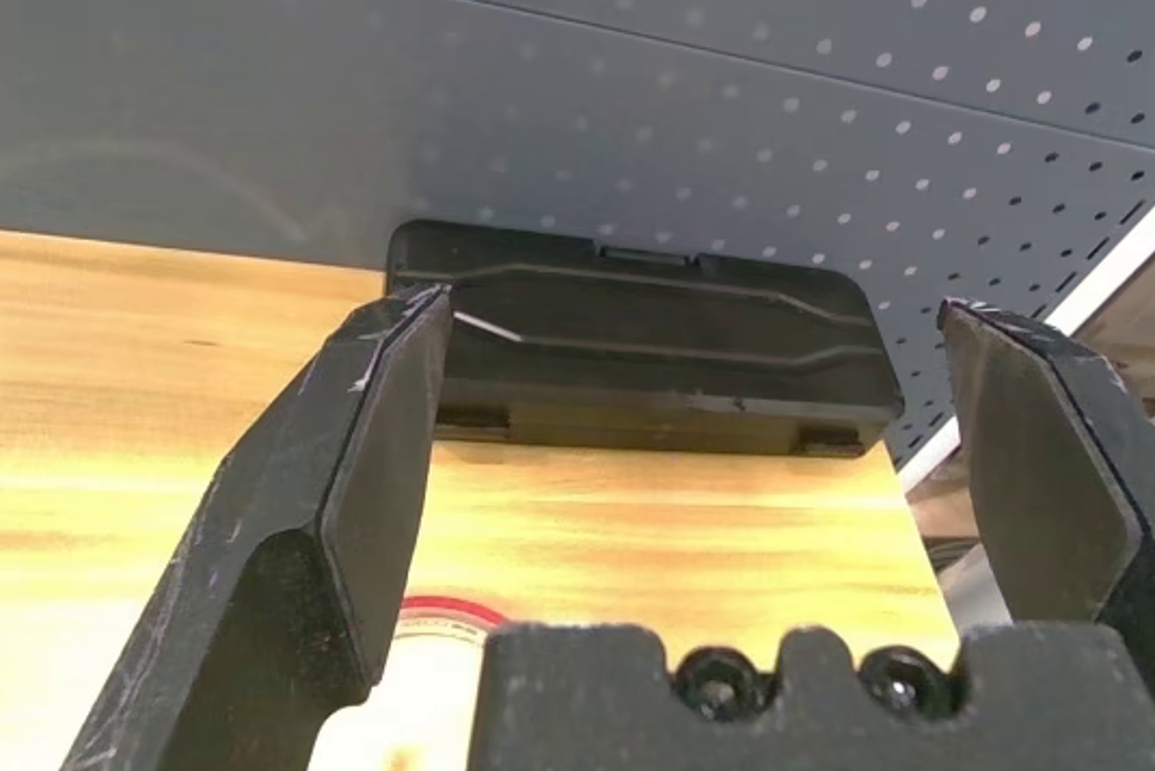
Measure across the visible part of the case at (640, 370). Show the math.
Real size ≈ 7.8 cm
Edge pixels: (631, 447), (654, 254)
Size in pixels = √((654 - 631)² + (447 - 254)²) = 194 px
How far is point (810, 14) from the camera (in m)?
0.286
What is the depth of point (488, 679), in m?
0.059
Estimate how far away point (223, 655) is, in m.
0.065
